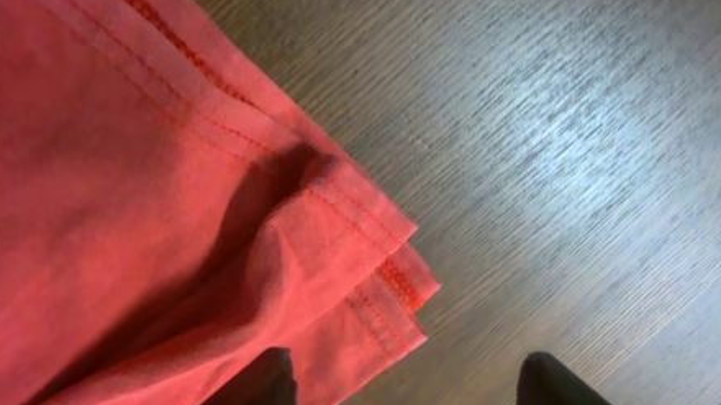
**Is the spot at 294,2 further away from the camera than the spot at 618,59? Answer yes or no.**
No

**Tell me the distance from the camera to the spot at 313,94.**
About 171 millimetres

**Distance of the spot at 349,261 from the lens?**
About 196 millimetres

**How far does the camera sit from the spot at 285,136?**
About 175 millimetres

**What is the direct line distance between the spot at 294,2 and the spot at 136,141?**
About 63 millimetres

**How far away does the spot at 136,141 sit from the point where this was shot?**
About 165 millimetres

